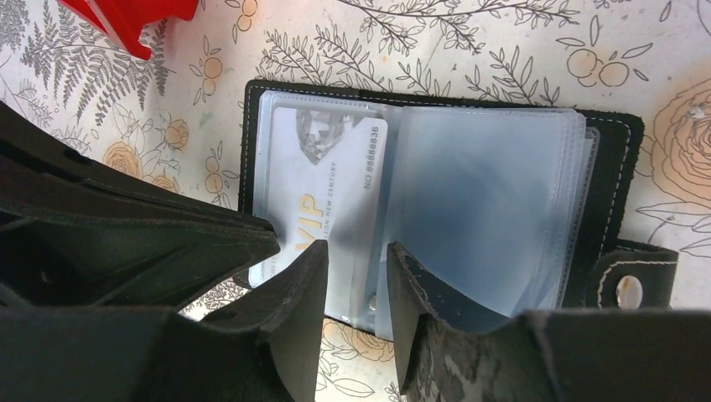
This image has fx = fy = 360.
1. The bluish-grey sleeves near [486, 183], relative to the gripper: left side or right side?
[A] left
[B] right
[B] right
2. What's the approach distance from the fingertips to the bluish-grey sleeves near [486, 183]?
0.6 cm
